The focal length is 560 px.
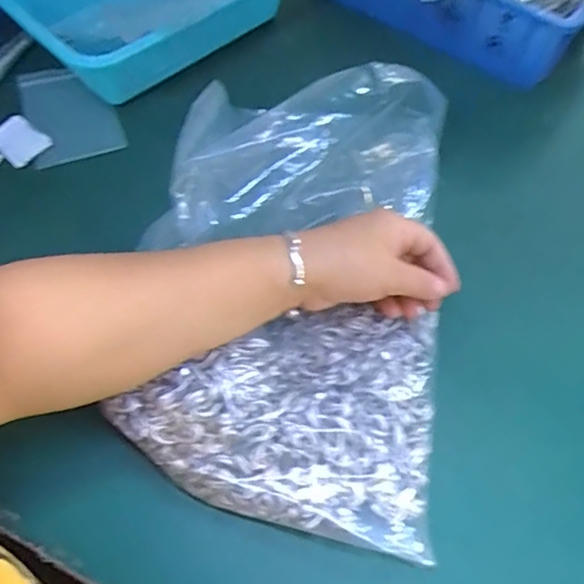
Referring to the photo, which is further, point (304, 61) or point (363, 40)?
point (304, 61)

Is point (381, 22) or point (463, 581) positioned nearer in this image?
point (463, 581)

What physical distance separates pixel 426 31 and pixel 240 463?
1.509ft

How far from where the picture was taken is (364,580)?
502 millimetres

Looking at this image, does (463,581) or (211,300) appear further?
(463,581)

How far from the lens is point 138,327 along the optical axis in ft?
1.02

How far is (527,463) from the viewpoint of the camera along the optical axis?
19.54 inches

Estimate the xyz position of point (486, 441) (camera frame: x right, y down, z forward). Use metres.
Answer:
(0.174, 0.134, 0.499)

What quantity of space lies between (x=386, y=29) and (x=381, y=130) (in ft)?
0.79

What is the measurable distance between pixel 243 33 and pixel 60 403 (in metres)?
0.43

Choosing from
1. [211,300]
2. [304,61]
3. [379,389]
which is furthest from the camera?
[304,61]

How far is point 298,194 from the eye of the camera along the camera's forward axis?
0.39 m

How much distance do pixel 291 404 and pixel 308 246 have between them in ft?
0.34

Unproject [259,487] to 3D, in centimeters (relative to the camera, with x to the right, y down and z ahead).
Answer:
(-2.0, 11.9, 34.1)

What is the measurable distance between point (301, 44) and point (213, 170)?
0.37 metres

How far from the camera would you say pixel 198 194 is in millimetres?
370

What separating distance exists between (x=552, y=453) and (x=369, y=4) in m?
0.48

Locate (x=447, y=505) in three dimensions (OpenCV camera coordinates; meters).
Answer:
(0.141, 0.193, 0.506)

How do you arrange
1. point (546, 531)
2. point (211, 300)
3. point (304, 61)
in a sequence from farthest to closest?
point (304, 61) > point (546, 531) > point (211, 300)

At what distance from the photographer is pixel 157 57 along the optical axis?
0.52 metres

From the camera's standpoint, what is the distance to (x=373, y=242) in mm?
358

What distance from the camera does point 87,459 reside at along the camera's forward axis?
0.38 meters

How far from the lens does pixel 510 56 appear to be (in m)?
0.53
